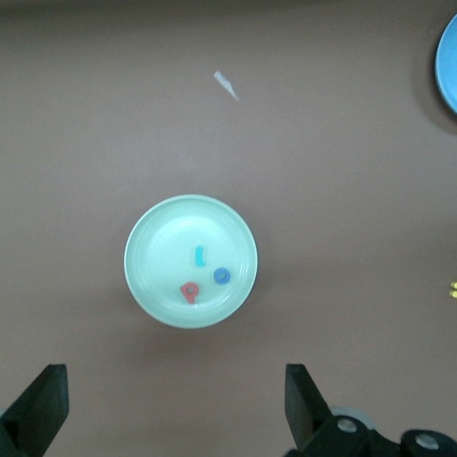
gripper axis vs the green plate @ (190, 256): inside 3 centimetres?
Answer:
yep
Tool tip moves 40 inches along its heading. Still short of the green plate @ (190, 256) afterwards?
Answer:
nope
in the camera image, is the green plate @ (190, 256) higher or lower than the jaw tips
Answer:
higher
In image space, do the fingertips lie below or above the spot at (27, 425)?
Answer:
above
